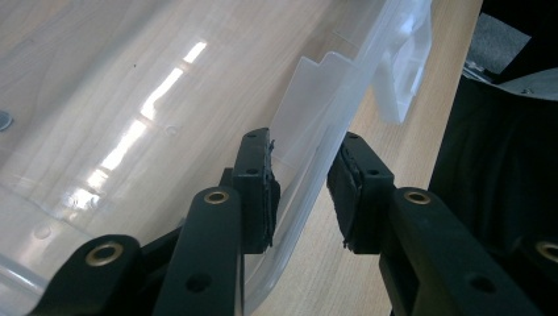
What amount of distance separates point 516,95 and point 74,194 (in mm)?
426

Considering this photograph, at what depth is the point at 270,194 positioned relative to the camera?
0.083m

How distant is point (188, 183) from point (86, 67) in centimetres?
10.0

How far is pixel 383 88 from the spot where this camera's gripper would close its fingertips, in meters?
0.053

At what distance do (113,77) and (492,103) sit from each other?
0.378 m

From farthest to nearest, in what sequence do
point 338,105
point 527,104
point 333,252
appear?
point 527,104, point 333,252, point 338,105

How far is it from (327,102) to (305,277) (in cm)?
11.6

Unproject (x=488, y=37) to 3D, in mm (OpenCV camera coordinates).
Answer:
(949, -547, 1281)

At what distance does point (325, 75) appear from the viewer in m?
0.088

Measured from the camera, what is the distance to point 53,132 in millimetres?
163

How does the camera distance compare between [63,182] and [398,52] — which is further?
[63,182]

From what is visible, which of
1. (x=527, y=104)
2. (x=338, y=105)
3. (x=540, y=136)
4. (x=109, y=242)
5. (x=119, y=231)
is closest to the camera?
(x=109, y=242)

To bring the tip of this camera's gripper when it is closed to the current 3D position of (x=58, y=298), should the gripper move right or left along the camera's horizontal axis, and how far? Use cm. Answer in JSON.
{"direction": "left", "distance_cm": 4.2}

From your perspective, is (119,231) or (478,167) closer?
(119,231)

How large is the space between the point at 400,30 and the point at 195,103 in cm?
13.2

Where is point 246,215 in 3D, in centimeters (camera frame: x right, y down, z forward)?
(-0.9, 1.6, 8.1)

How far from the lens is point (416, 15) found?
0.096 metres

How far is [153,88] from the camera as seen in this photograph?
7.22 inches

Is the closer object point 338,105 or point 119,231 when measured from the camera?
point 338,105

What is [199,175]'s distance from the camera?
0.564ft

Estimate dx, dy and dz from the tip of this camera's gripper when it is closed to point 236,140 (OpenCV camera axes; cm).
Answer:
(-3.2, -0.7, 7.7)

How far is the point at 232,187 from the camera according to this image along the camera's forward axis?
7.9 centimetres

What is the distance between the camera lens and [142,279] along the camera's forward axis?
6.2cm

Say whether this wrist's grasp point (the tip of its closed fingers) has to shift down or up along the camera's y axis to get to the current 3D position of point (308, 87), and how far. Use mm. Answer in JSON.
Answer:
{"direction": "up", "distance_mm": 18}

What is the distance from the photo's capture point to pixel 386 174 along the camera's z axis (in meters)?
0.079

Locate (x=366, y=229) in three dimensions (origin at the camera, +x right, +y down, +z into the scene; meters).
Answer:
(0.025, 0.021, 0.082)

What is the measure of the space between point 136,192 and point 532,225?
27.9 cm
